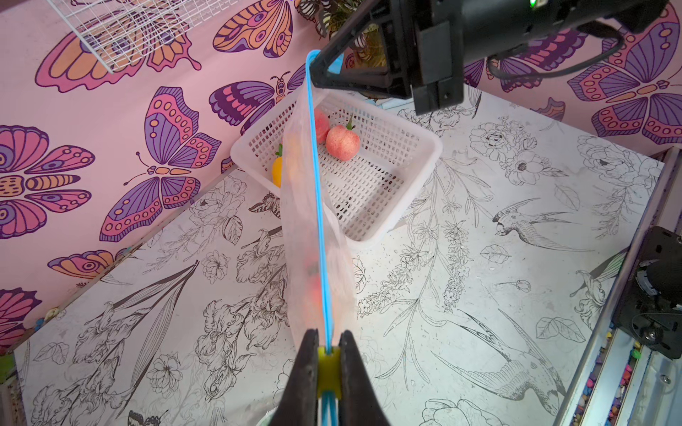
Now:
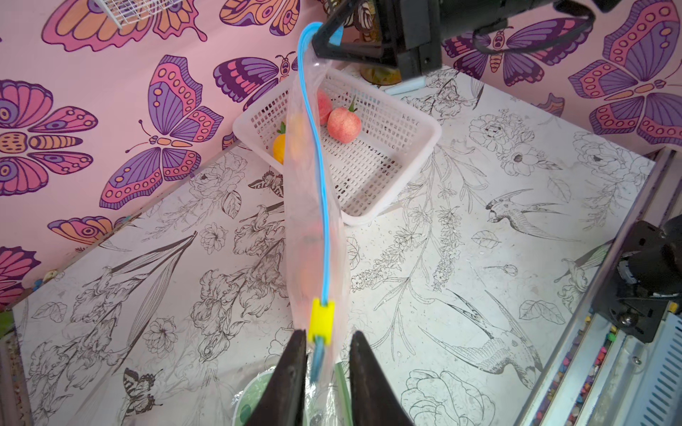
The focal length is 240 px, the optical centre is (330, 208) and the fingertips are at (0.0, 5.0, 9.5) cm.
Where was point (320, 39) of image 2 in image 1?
[319, 68]
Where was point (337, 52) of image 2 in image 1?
[337, 81]
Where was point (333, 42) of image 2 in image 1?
[333, 70]
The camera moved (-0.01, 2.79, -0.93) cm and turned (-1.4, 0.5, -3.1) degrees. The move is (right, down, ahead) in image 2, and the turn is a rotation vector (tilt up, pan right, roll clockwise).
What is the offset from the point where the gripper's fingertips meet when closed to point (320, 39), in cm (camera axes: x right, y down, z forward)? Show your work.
In image 1: (319, 68)
Lens distortion: small, but non-square pixels can throw off triangulation
Estimated depth: about 20.5 cm
Right of the camera: about -0.8 cm
Down from the camera: about -13.6 cm
From the fingertips = (right, down, depth) - fingertips = (-0.8, -13.6, 20.5) - (0.0, 5.0, 9.5) = (-0.8, -18.6, 11.0) cm
Between the fingers? no
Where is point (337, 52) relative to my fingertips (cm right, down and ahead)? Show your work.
In image 1: (337, 81)
Lens distortion: small, but non-square pixels can throw off triangulation
Estimated depth: about 20.9 cm
Right of the camera: about 0.7 cm
Down from the camera: about -12.8 cm
From the fingertips = (right, down, depth) - fingertips = (0.7, -12.8, 20.9) - (0.0, 5.0, 9.5) = (0.7, -17.8, 11.4) cm
Between the fingers? no
